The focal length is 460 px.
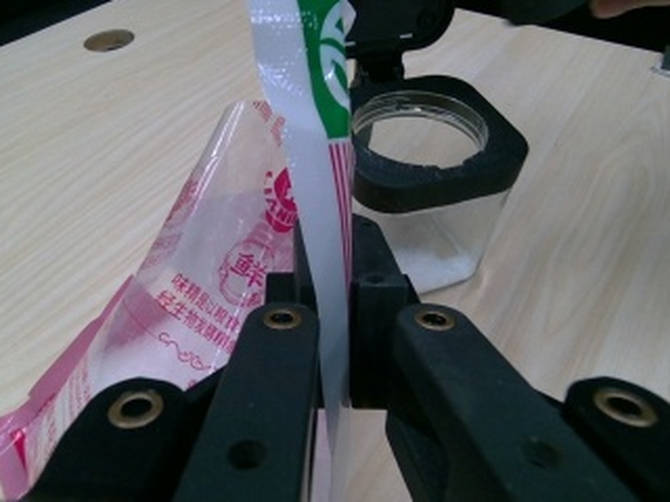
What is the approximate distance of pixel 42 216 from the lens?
270 mm

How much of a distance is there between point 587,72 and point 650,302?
0.789 feet

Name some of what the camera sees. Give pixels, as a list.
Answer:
- clear jar (430,183)

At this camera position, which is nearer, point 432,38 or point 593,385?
point 593,385

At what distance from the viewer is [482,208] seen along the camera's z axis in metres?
0.20

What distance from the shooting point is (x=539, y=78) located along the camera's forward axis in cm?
38.7

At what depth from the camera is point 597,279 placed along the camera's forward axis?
0.25 m

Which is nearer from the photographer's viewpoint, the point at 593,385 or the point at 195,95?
the point at 593,385

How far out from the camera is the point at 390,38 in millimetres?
219

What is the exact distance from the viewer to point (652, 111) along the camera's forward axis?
35.5 centimetres

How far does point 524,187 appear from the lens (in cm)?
29.6

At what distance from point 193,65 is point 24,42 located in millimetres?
190

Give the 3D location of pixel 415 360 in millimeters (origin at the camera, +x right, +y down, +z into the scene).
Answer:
(12, 16, 68)

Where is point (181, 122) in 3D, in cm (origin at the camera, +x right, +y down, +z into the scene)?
(-11.8, -9.9, 34.0)

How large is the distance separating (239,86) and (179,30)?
13.8 centimetres

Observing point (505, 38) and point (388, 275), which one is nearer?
point (388, 275)

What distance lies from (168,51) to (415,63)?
229mm

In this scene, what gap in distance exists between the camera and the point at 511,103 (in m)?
0.36
